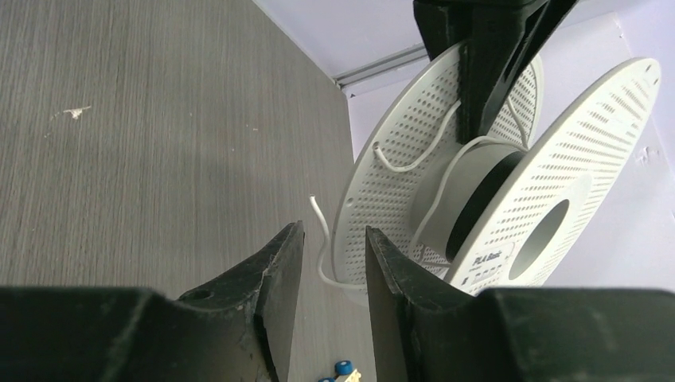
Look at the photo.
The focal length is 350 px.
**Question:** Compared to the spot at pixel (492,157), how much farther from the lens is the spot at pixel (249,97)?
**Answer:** Around 32.4 cm deeper.

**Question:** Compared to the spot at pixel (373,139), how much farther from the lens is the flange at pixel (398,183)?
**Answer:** Around 3.1 cm deeper.

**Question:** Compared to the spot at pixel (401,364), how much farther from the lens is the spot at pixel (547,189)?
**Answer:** Around 8.0 cm deeper.

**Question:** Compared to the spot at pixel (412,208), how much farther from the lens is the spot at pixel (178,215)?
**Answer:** Around 15.1 cm deeper.

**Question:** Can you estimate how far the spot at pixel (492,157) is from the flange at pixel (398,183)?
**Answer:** Approximately 5.5 cm.

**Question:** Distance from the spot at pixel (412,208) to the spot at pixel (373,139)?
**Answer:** Around 6.7 cm, point to point.

